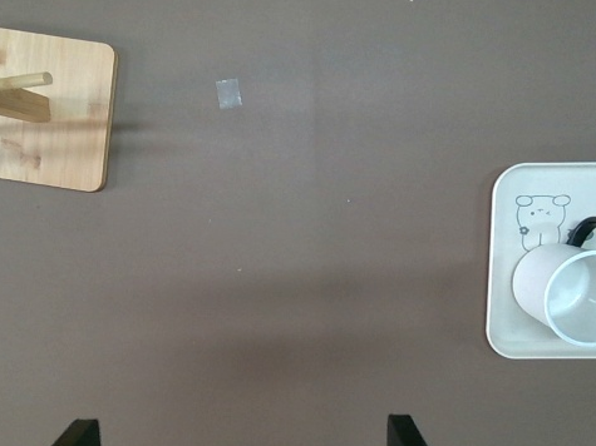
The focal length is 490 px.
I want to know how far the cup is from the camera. Its depth is about 21.8 inches.
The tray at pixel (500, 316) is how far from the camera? Its depth is about 21.7 inches.
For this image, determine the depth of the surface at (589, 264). It's 21.3 inches away.
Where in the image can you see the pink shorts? I can't spot any pink shorts.
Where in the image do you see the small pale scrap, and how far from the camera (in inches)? (230, 92), 20.9 inches
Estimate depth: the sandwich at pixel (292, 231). This image doesn't seem to have a sandwich in it.
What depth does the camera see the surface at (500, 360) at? I'd estimate 22.0 inches.
